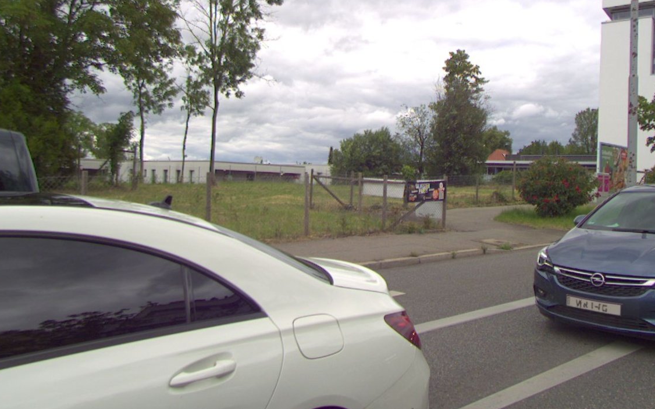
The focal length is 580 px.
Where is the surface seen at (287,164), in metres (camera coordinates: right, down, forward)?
(-4.52, -4.42, 66.28)

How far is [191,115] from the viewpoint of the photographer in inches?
1587

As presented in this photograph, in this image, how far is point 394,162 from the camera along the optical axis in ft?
182

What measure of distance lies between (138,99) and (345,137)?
2463cm

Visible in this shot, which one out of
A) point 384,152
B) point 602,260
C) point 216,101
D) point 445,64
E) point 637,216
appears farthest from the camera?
point 445,64

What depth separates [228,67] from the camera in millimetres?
31363

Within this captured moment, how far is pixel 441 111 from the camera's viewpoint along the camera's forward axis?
6092cm

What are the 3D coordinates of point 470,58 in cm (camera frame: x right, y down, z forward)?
(1657, -1615, 6568)

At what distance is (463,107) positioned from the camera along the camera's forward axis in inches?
2307

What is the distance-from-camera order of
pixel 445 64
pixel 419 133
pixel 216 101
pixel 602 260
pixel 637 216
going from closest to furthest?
pixel 602 260 → pixel 637 216 → pixel 216 101 → pixel 419 133 → pixel 445 64

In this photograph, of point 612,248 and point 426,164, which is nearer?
point 612,248

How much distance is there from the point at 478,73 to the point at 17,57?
49685 mm

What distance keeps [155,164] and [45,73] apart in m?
43.4

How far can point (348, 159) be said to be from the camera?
55.1m

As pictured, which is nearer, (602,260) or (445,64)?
(602,260)

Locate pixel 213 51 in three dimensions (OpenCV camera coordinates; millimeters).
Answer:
(-6512, -8401, 32673)

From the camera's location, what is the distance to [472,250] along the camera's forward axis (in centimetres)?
1125

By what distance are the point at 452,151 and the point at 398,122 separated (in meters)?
6.39

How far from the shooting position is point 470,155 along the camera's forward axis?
2386 inches

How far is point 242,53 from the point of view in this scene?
103 feet

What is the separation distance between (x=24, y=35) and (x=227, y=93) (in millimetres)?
11102

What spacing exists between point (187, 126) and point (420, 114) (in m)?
27.5

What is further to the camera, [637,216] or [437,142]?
[437,142]
